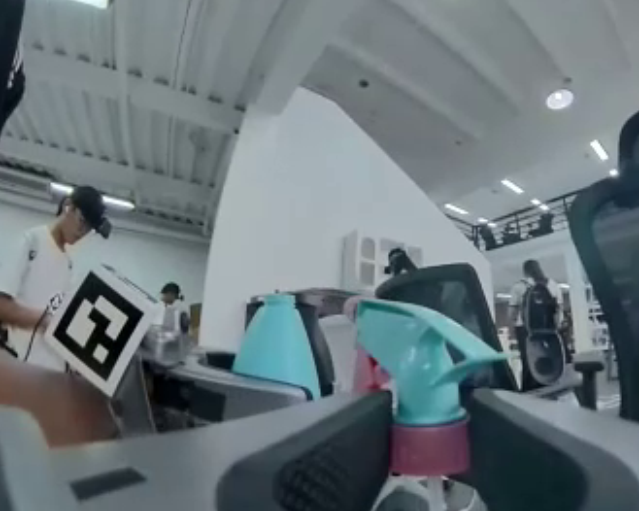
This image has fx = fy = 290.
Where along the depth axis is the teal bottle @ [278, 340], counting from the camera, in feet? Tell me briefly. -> Estimated at 0.8 ft.
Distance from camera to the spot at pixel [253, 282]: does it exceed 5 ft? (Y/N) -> Y
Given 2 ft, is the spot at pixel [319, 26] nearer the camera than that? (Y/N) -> N
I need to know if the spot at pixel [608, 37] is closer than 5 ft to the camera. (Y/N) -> N
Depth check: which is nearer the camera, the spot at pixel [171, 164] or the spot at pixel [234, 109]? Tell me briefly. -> The spot at pixel [234, 109] is closer to the camera.
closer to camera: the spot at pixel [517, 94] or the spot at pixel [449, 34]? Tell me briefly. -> The spot at pixel [449, 34].
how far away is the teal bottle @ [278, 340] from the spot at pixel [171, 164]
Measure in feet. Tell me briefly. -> The distance is about 13.0 ft.
